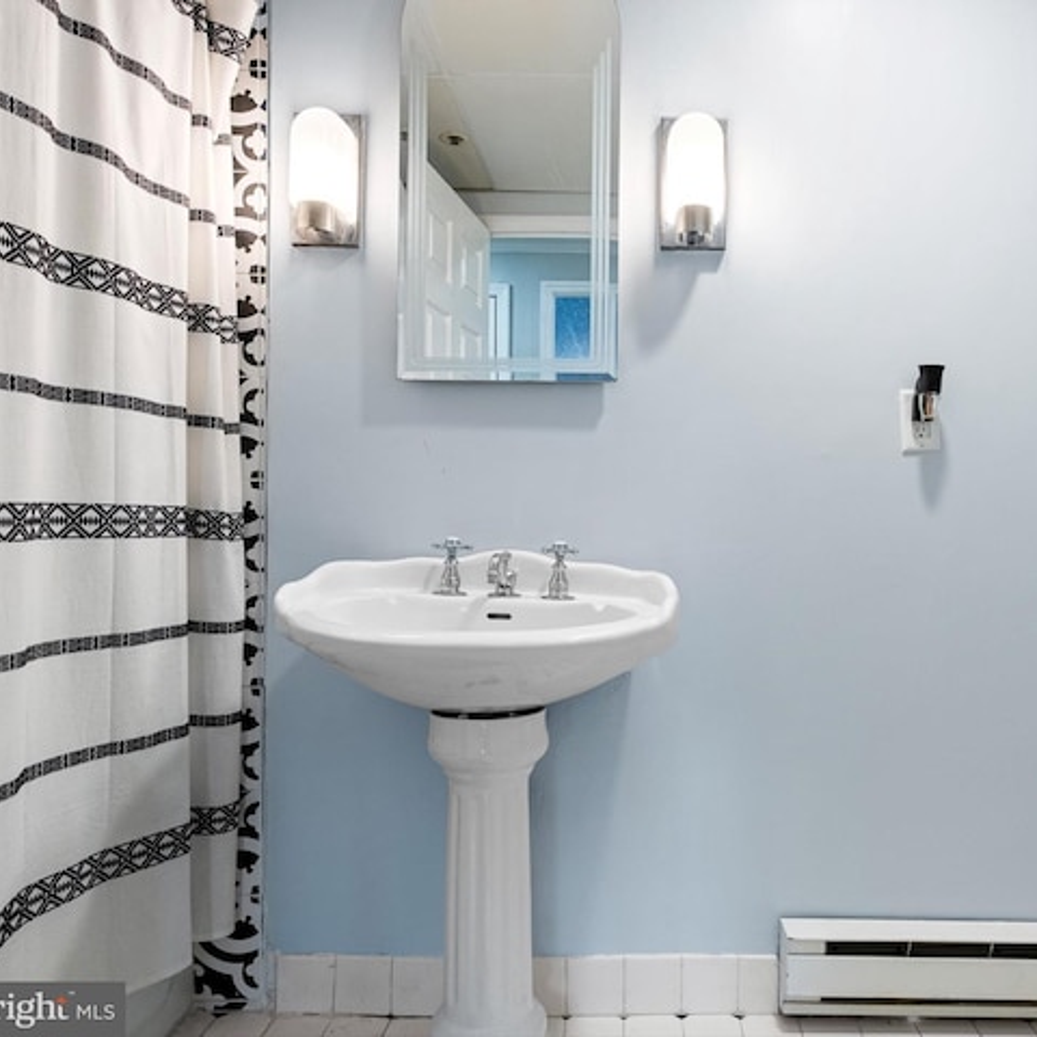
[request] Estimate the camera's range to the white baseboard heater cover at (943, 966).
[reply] Its depth is about 178.7 cm.
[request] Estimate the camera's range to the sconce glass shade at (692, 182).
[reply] Its depth is about 177.9 cm.
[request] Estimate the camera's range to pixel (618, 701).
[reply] Its depth is about 185.1 cm.
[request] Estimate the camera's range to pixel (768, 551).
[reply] Its depth is about 184.5 cm.
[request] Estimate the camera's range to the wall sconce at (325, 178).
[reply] Its depth is about 177.3 cm.
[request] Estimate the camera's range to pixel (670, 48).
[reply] Its depth is about 182.4 cm.
